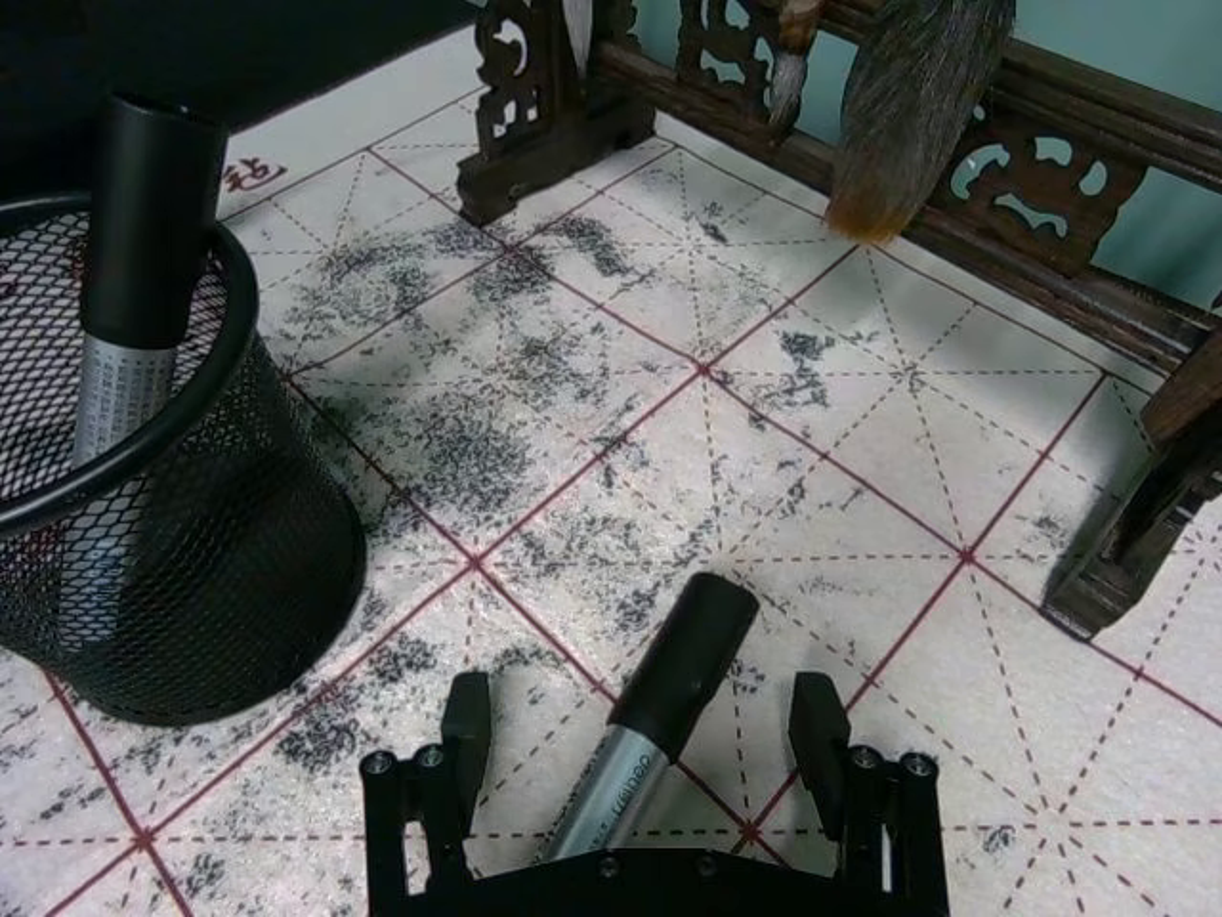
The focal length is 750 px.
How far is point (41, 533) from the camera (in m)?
0.122
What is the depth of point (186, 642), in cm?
16.6
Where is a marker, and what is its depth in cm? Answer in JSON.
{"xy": [690, 658], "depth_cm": 18.0}
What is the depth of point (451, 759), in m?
0.138
